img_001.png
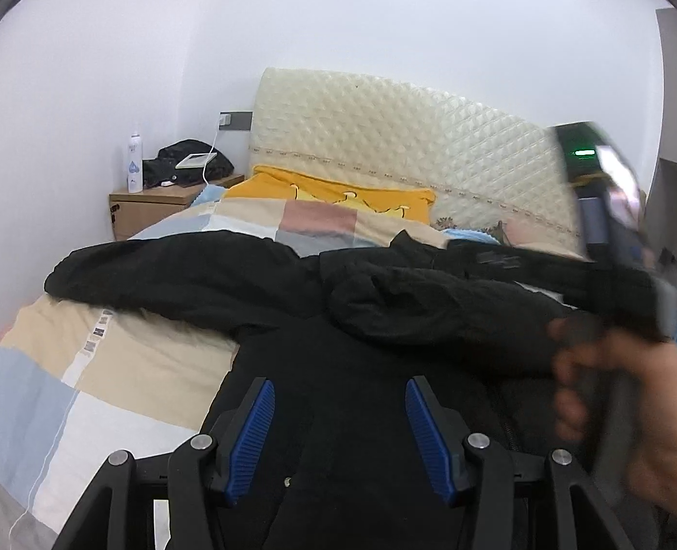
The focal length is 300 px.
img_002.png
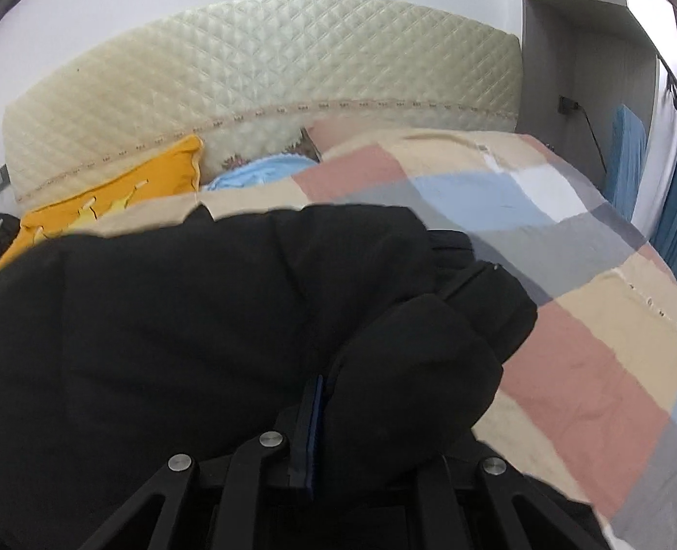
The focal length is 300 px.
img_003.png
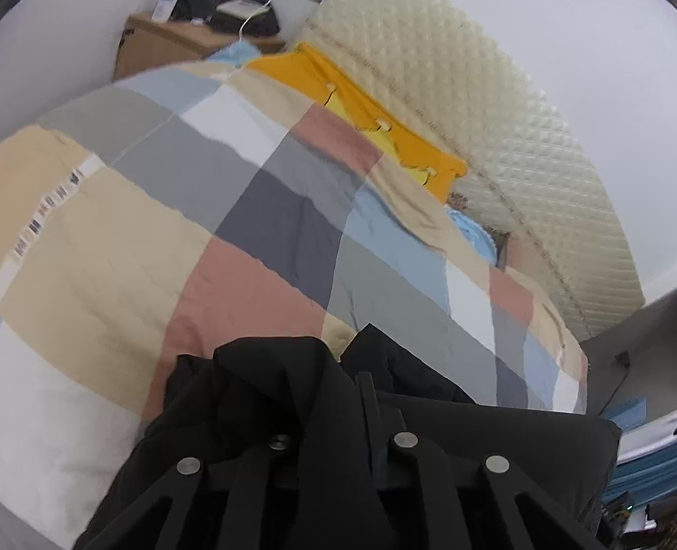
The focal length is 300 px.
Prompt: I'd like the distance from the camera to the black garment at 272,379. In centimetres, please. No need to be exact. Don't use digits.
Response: Eleven centimetres

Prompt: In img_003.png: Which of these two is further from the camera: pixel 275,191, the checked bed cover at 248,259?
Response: Pixel 275,191

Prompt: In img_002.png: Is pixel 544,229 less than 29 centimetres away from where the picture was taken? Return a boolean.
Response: False

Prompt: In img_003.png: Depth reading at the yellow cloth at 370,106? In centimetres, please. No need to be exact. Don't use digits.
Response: Seventy centimetres

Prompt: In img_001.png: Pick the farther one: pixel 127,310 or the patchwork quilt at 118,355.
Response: Pixel 127,310

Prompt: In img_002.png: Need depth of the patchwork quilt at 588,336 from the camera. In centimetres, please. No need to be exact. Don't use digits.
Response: Twenty-six centimetres

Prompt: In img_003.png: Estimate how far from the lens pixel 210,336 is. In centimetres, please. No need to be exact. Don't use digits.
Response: Twenty-eight centimetres

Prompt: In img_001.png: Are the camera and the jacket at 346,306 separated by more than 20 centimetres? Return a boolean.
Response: True

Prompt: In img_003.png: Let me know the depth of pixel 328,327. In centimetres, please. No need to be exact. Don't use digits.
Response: Thirty-eight centimetres

